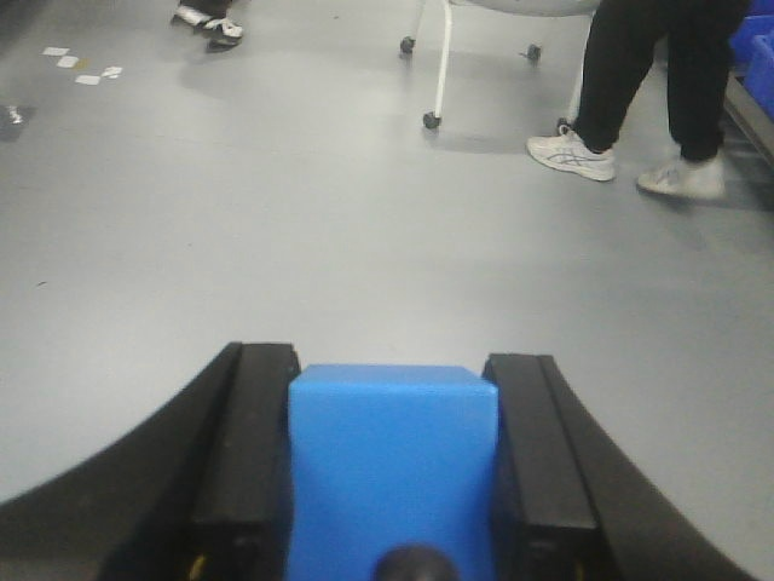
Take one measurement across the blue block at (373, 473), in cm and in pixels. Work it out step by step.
Real size ≈ 3.3 cm
Edge pixels: (293, 472), (493, 475)
Size in pixels = √((493 - 293)² + (475 - 472)²) = 200 px
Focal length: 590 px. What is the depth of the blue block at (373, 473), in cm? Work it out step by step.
Depth = focal length × real size / size in pixels = 590 × 3.3 / 200 = 9.7 cm
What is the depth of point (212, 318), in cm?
130.3
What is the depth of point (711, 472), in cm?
118.6
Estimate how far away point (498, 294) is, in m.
1.44
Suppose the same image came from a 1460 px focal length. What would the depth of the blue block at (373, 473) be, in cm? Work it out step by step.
Depth = focal length × real size / size in pixels = 1460 × 3.3 / 200 = 24.1 cm
